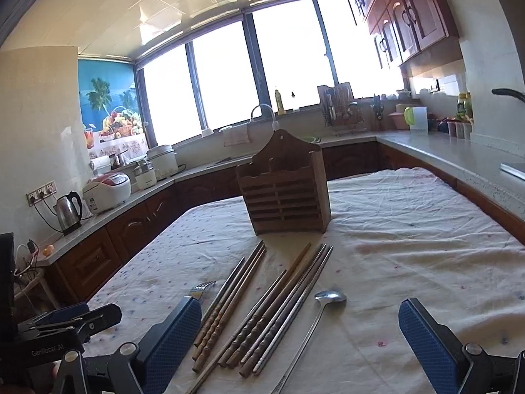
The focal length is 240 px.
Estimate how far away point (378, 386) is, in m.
0.147
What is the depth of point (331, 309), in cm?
24.1
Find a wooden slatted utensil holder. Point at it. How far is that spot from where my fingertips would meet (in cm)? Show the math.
Where the fingertips would meet: pixel (300, 295), depth ≈ 12.9 cm
Wooden slatted utensil holder: pixel (284, 189), depth ≈ 39.8 cm
Ahead = object depth − fingertip depth = 39.8 − 12.9 = 26.9 cm
Right of the fingertips ≈ -2.5 cm
Down from the fingertips ≈ -10.5 cm
Distance = √(ahead² + right² + down²) = √(26.9² + (-2.5)² + (-10.5)²) = 29.0 cm
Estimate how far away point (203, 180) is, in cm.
153.0
